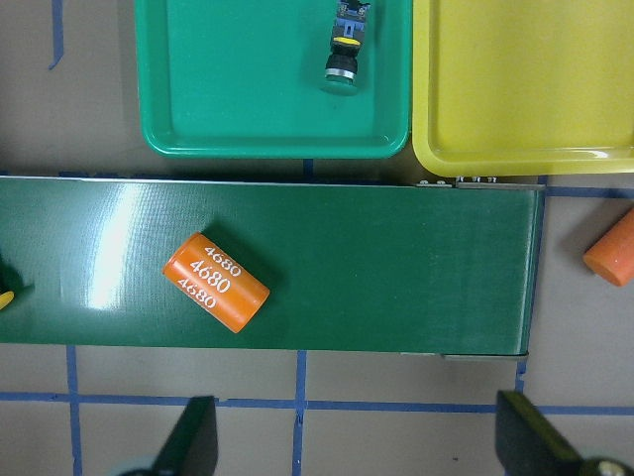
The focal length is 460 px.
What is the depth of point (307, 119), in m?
0.450
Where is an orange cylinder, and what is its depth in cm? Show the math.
Position in the image: (203, 272)
Edges: (178, 250), (253, 313)
Apparent size = sqrt((253 - 178)**2 + (313 - 250)**2) = 98 px
Physical size ~ 8.2 cm
Distance from the camera = focal length * physical size / apparent size = 460 * 8.2 / 98 = 38.5 cm
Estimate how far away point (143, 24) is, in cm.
41.6
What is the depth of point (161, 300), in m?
0.412
